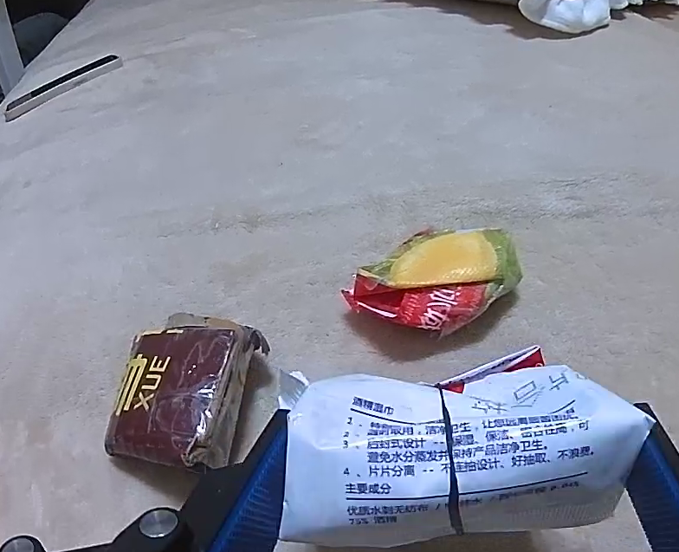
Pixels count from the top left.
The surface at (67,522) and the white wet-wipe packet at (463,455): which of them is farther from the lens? The surface at (67,522)
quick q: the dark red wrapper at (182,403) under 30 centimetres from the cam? Yes
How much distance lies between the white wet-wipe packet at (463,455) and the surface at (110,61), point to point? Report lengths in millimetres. Approximately 614 millimetres
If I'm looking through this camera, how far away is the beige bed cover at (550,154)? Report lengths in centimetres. Approximately 30.6 centimetres
